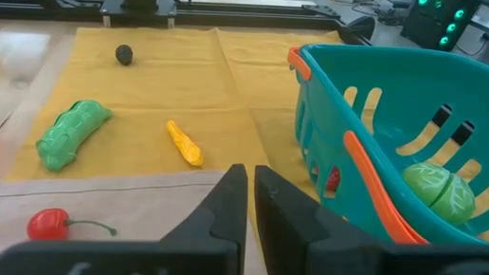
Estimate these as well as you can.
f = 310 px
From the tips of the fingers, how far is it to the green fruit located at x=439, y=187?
roughly 7.8 in
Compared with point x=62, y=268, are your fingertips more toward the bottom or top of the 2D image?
top
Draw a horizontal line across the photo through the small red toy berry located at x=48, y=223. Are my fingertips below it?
no
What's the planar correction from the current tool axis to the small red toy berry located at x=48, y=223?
4.8 in left / 2.8 in down
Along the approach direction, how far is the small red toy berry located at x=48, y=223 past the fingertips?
roughly 2.8 in
